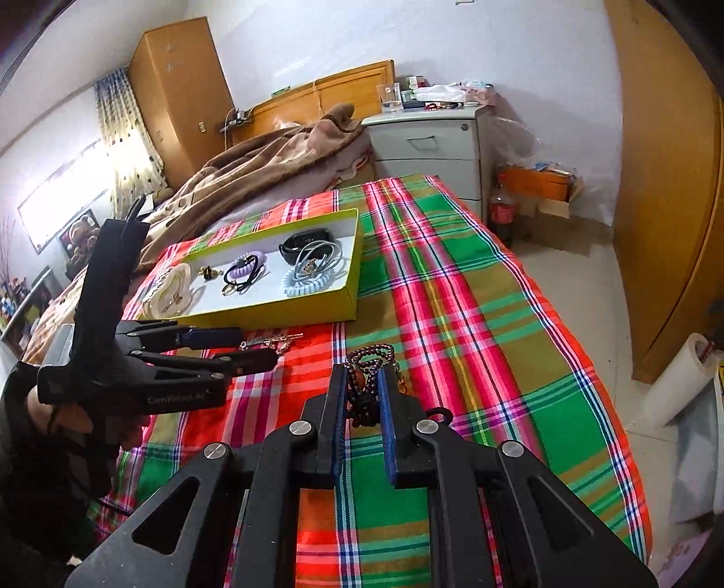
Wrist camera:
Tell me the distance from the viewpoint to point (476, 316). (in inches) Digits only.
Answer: 7.9
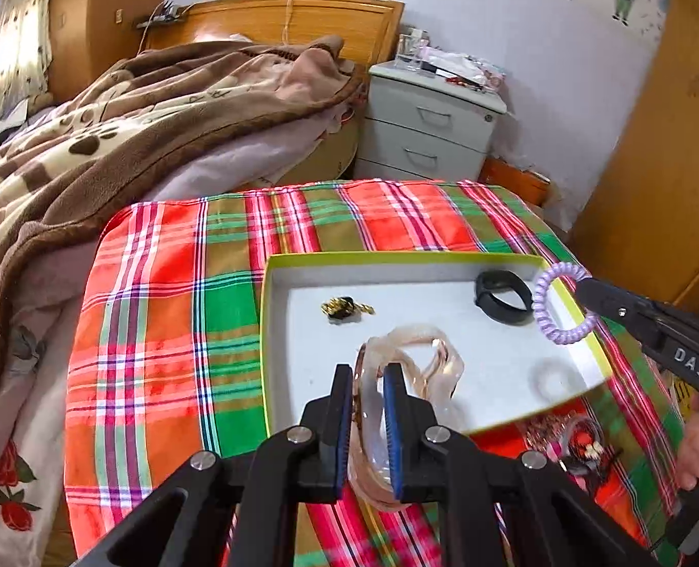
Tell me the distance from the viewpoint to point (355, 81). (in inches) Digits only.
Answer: 29.8
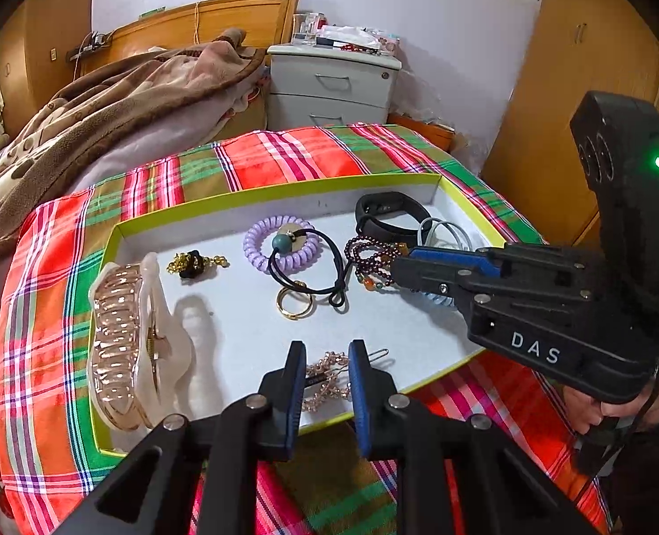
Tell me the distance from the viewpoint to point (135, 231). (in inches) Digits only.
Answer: 6.2
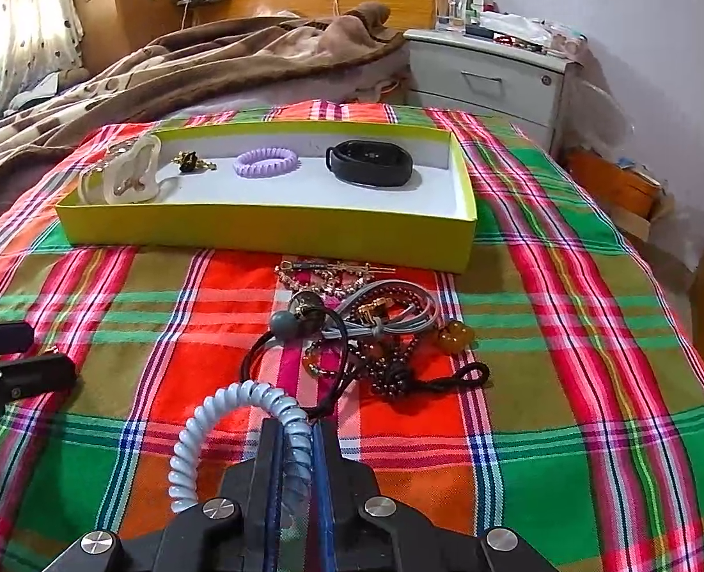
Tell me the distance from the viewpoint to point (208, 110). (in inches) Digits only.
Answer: 24.1
